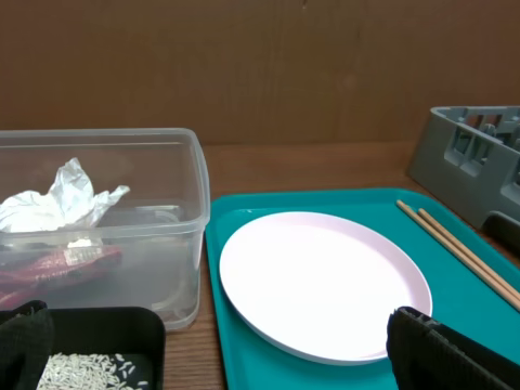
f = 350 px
forward TCP travel left to the teal tray at [470, 309] = 171 mm
side shift to align with the white tissue at [67, 209] = left by 151 mm
the teal tray at [470, 309] lateral side relative to the gripper = right
depth to the white tissue at [67, 209] = 343 mm
